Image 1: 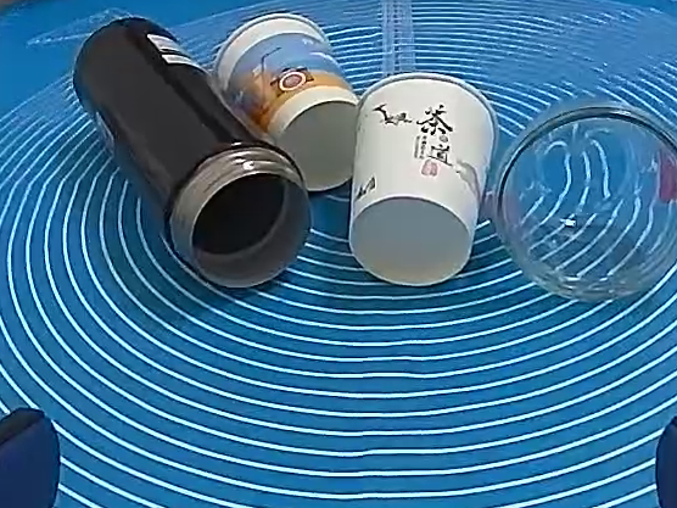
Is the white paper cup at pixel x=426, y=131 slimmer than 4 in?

yes

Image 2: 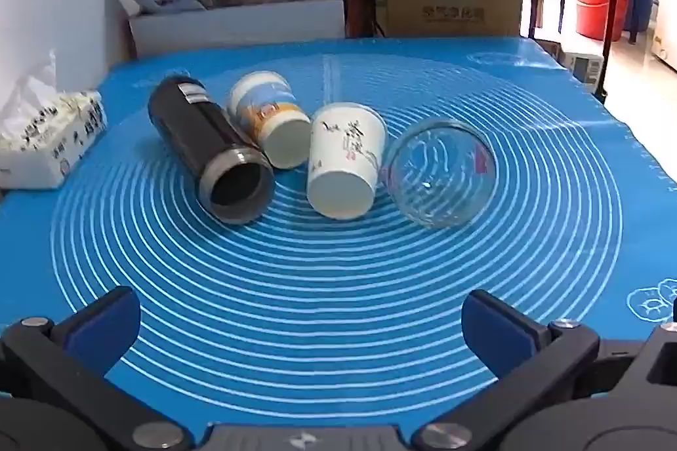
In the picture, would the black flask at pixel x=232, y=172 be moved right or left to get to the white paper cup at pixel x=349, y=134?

right

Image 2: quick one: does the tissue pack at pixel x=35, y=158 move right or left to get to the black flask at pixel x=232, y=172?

right

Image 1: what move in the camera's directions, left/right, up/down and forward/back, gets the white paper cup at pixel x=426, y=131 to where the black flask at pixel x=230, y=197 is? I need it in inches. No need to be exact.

3 in to the left, 1 in down, 1 in forward

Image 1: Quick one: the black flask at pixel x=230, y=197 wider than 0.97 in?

yes

